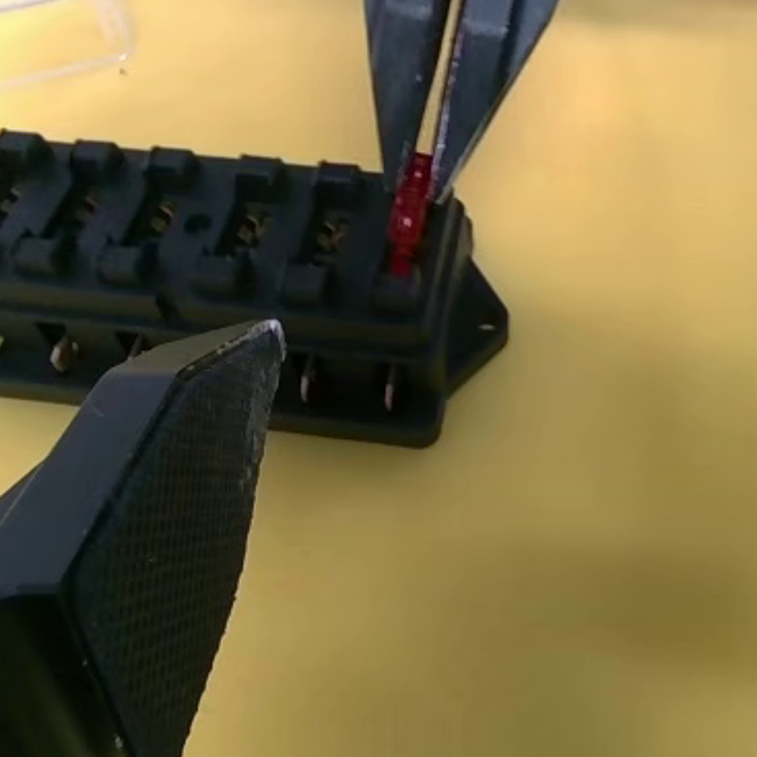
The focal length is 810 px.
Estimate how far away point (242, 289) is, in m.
0.135
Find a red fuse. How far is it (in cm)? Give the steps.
Position in the image: (411, 209)
Endpoints: (396, 275), (422, 154)
Apparent span = √((422 - 396)² + (275 - 154)²) = 124 px
Physical span ≈ 2.2 cm
Depth = focal length × physical span / apparent span = 810 × 2.2 / 124 = 14.4 cm
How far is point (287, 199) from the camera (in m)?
0.146
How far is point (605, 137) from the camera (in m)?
0.197
